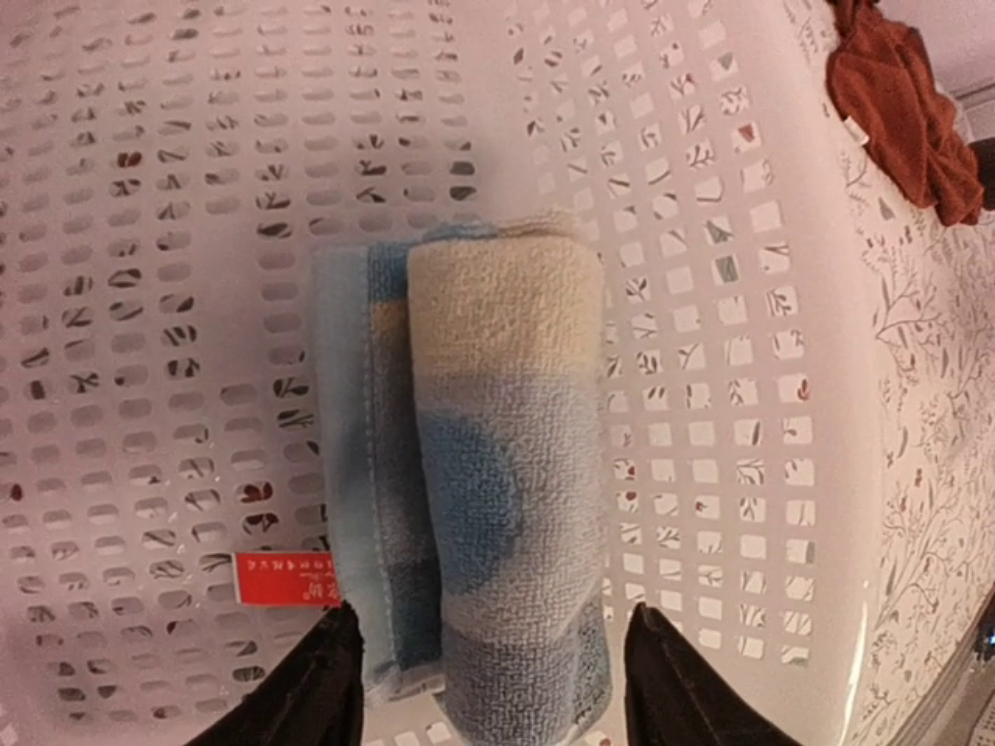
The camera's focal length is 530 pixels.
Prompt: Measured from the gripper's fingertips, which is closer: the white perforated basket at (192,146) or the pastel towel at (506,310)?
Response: pastel towel

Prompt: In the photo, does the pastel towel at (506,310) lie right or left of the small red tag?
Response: right

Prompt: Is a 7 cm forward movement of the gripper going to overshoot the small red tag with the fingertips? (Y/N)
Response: Y.

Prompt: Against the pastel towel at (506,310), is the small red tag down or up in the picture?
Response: down

